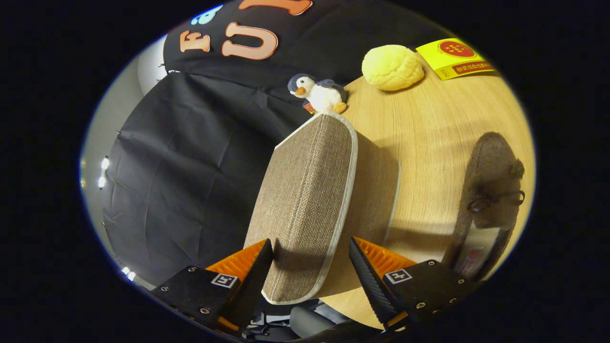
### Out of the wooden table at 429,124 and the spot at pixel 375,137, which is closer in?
The wooden table at 429,124 is closest.

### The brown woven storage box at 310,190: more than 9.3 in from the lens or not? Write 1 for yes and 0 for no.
0

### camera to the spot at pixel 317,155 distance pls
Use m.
The spot at pixel 317,155 sits about 0.147 m away.

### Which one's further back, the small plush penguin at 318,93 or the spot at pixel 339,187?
It's the small plush penguin at 318,93.

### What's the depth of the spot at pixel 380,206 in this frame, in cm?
Maybe 20.1 cm.

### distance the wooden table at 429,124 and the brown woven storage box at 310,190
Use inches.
About 10.4 in apart.

